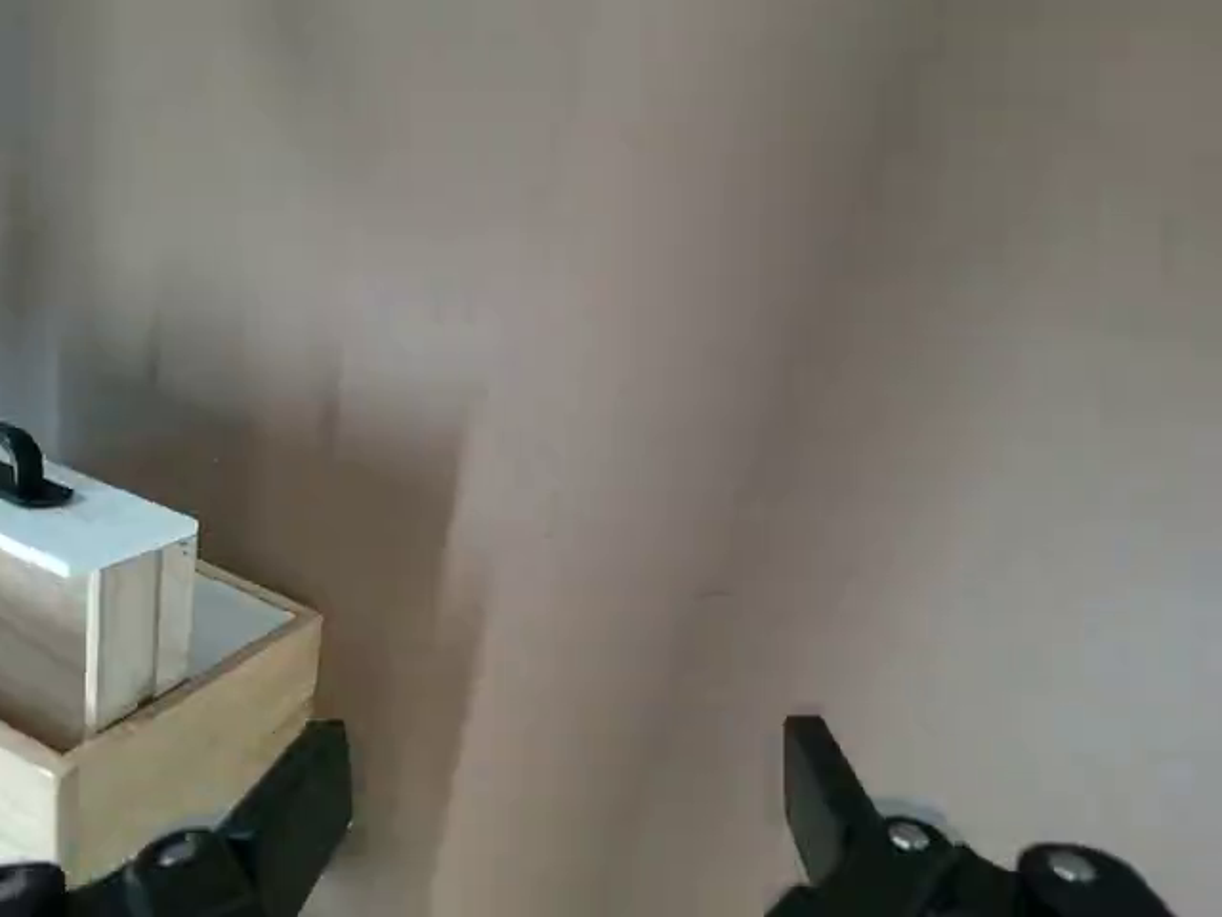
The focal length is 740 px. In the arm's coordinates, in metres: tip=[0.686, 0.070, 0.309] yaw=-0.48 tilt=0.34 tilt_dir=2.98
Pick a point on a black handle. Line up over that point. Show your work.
Black handle: at (27, 488)
Spot straight below the gripper: (764, 446)
Error right in the picture ≈ -0.396 m
Error up in the picture ≈ -0.016 m
Picture right, in the arm's axes = (cos(yaw), sin(yaw)) = (cos(-0.48), sin(-0.48)) = (0.887, -0.462)
Picture up, in the arm's axes = (-sin(yaw), cos(yaw)) = (0.462, 0.887)
Move = error right * picture right + error up * picture up = -0.396 * (0.887, -0.462) + (-0.016) * (0.462, 0.887) = (-0.359, 0.169) m
Goal = tip + move = (0.686, 0.070) + (-0.359, 0.169) = (0.327, 0.239) m
Distance to move = sqrt((-0.359)^2 + 0.169^2) = 0.397 m
Lined up to begin with (within 0.02 m)? 0.397 >= 0.02, so no
